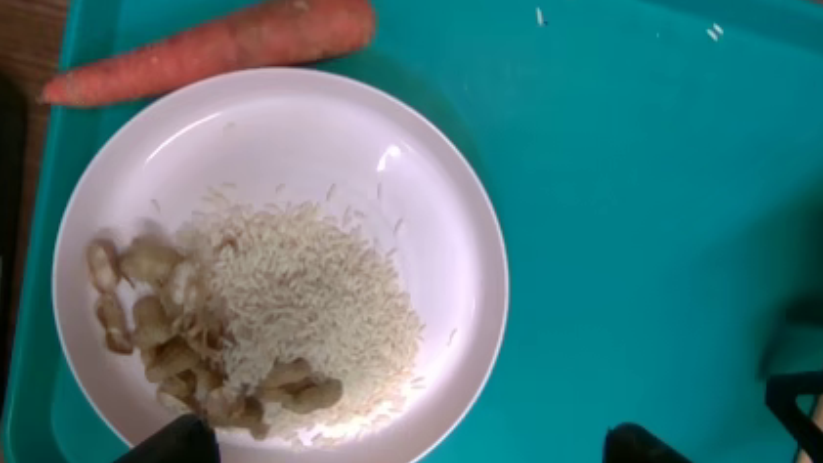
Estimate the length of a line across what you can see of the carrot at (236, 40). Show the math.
Actual span ≈ 12.3 cm
Edge pixels: (50, 80), (373, 11)
Span in pixels = sqrt((373 - 50)^2 + (80 - 11)^2) = 330 px
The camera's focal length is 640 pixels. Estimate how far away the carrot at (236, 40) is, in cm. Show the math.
Depth = focal length * actual span / span in pixels = 640 * 12.3 / 330 = 23.9 cm
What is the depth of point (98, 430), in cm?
28.6
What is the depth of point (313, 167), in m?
0.27
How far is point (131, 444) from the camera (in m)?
0.26
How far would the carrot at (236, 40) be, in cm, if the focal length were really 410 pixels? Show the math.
Depth = focal length * actual span / span in pixels = 410 * 12.3 / 330 = 15.3 cm
